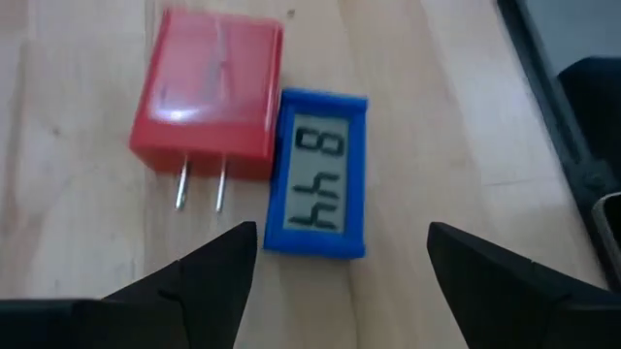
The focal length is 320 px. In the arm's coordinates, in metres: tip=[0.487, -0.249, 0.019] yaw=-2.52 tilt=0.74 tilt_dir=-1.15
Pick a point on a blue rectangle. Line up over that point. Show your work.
Blue rectangle: pixel (322, 105)
Where the gripper would land: (342, 232)
Gap right in the picture ≈ -0.008 m
Gap up in the picture ≈ 0.044 m
Picture right, in the arm's axes = (cos(yaw), sin(yaw)) = (cos(-2.52), sin(-2.52)) = (-0.813, -0.582)
Picture up, in the arm's axes = (-sin(yaw), cos(yaw)) = (0.582, -0.813)
Move = gap right * picture right + gap up * picture up = -0.008 * (-0.813, -0.582) + 0.044 * (0.582, -0.813) = (0.032, -0.031) m
Target = tip + move = (0.487, -0.249) + (0.032, -0.031) = (0.519, -0.280) m
Length of the move = sqrt(0.032^2 + (-0.031)^2) = 0.045 m
Already lined up (within 0.02 m)? 0.045 >= 0.02, so no
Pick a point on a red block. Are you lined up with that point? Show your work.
Red block: pixel (208, 108)
Where the gripper would land: (342, 232)
Gap right in the picture ≈ -0.046 m
Gap up in the picture ≈ 0.032 m
Picture right, in the arm's axes = (cos(yaw), sin(yaw)) = (cos(-2.52), sin(-2.52)) = (-0.813, -0.582)
Picture up, in the arm's axes = (-sin(yaw), cos(yaw)) = (0.582, -0.813)
Move = gap right * picture right + gap up * picture up = -0.046 * (-0.813, -0.582) + 0.032 * (0.582, -0.813) = (0.056, 0.001) m
Target = tip + move = (0.487, -0.249) + (0.056, 0.001) = (0.543, -0.248) m
Length of the move = sqrt(0.056^2 + 0.001^2) = 0.056 m
Lined up (within 0.02 m)? 0.056 >= 0.02, so no
